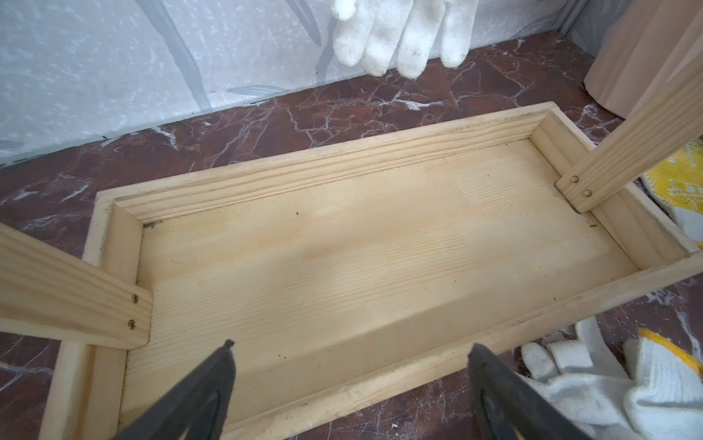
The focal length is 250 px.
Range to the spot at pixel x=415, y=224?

29.6 centimeters

